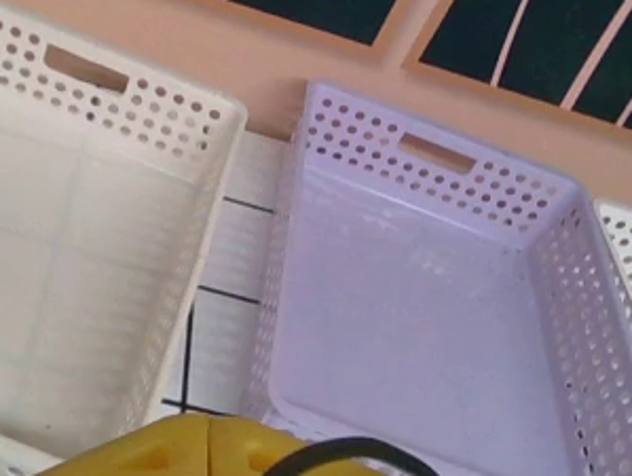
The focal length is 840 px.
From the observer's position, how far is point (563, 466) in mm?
620

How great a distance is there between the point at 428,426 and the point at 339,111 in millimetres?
262

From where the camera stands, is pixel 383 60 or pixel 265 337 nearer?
pixel 265 337

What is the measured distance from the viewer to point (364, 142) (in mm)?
722

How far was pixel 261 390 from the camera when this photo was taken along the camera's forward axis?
482 mm

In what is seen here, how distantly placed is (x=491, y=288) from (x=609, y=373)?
0.13 m

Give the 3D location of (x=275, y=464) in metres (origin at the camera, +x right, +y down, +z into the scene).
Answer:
(-0.004, 0.021, 0.082)

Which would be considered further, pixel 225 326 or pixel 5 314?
pixel 225 326

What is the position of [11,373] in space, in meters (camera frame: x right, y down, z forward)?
(-0.178, 0.080, 0.479)

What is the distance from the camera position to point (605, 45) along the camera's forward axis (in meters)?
0.72

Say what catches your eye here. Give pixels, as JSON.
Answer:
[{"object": "black cable", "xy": [332, 455]}]

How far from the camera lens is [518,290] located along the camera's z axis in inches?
29.14

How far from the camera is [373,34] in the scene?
0.70 meters

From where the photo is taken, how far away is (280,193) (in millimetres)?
657

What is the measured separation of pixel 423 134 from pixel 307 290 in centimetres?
17.9

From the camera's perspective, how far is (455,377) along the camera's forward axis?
25.10 inches

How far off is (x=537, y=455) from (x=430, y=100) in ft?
1.00

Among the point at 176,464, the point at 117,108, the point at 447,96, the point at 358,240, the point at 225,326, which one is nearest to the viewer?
the point at 176,464
